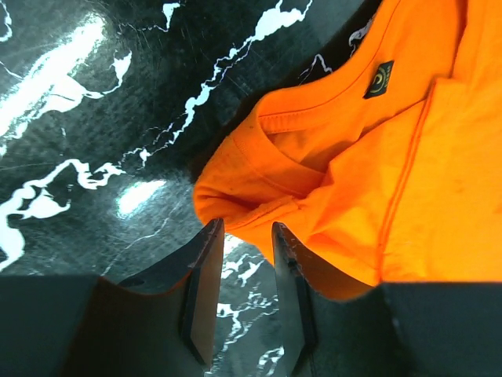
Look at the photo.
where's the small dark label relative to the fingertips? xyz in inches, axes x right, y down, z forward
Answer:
(2.8, -3.0, 0.7)
